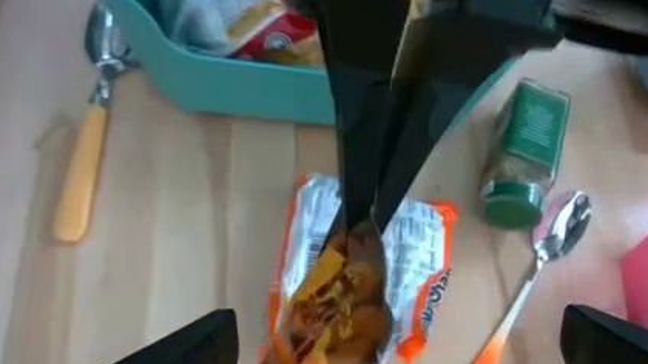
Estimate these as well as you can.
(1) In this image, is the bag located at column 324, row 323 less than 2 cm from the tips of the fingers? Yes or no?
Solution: No.
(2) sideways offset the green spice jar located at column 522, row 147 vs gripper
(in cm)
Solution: The TCP must translate sideways to align with the green spice jar located at column 522, row 147, by 9.7 cm to the right.
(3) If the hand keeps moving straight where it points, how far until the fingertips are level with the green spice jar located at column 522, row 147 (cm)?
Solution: Along the tool axis, the green spice jar located at column 522, row 147 sits beyond the tool tip by 25.4 cm.
